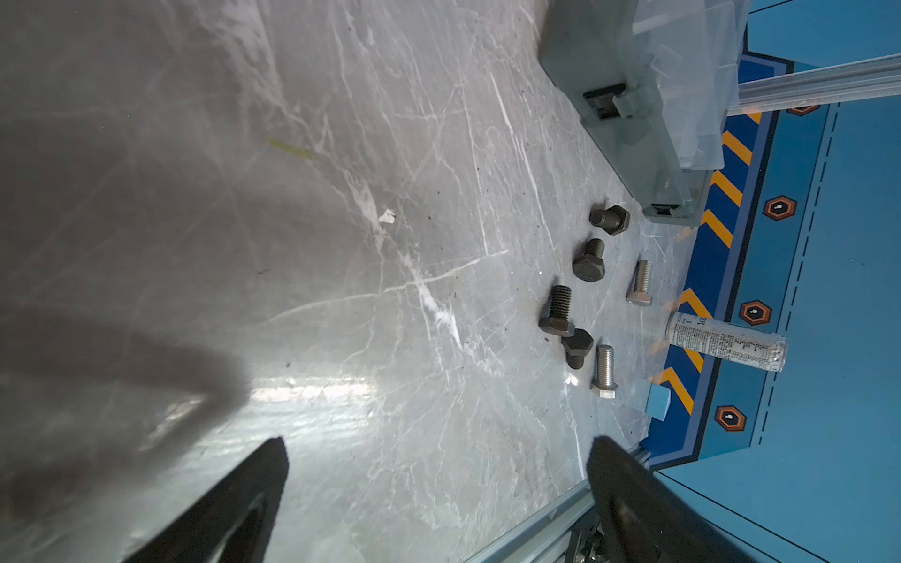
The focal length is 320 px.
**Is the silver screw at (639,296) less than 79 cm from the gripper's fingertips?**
yes

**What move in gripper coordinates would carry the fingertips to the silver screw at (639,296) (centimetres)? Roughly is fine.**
right by 24 / down by 10 / forward by 25

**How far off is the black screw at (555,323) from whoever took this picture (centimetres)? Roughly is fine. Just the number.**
23

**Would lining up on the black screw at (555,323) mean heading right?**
yes

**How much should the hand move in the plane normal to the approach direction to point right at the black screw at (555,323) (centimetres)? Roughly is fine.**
right by 9 / down by 4

